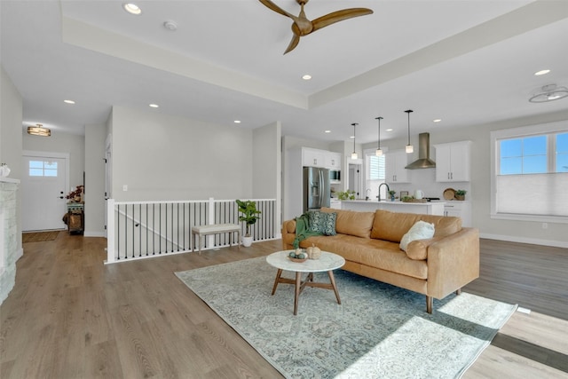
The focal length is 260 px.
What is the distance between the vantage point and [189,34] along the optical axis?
10.2 feet

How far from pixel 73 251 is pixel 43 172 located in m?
3.98

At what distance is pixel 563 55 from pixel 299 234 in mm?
3867

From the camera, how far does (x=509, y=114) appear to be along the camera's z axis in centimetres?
555

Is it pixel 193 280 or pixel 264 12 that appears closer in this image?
pixel 264 12

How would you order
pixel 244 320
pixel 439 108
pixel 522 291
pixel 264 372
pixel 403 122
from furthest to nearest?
pixel 403 122
pixel 439 108
pixel 522 291
pixel 244 320
pixel 264 372

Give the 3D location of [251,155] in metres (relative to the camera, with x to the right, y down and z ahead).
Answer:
(-0.86, -0.89, 6.93)

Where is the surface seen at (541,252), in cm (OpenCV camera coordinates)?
(476, 116, 483)

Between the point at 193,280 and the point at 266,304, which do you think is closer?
the point at 266,304

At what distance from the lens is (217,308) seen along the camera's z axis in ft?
8.47

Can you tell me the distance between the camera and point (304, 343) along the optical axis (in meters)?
2.01

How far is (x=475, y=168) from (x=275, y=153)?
4945 mm

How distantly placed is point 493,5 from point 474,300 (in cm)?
302

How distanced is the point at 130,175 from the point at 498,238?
8241 millimetres

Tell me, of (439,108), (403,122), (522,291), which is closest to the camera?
(522,291)

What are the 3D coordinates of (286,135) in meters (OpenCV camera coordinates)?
(0.06, -1.56, 7.55)

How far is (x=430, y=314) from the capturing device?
2473mm

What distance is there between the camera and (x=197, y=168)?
6.12 metres

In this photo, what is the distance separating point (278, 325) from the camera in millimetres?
2273

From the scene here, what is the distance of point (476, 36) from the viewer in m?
2.93

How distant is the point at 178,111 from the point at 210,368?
489cm

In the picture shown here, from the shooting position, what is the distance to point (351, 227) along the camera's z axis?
3.90 metres
